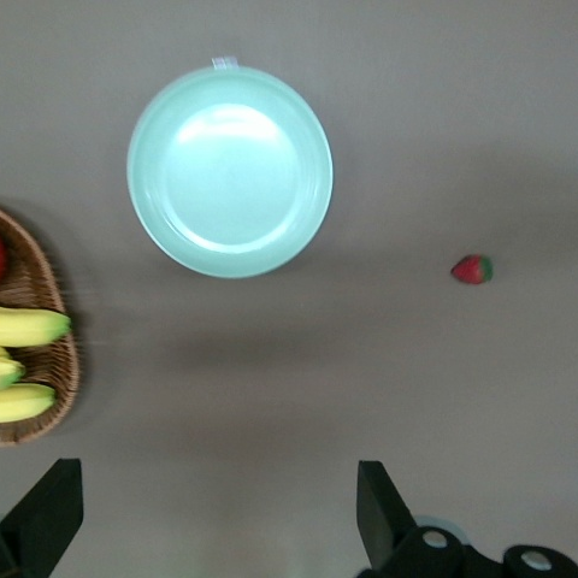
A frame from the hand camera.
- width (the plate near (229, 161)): 20 centimetres.
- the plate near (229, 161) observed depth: 46 centimetres.
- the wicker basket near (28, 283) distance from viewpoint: 49 centimetres.
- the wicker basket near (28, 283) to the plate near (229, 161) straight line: 24 centimetres.
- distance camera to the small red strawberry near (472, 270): 48 centimetres.
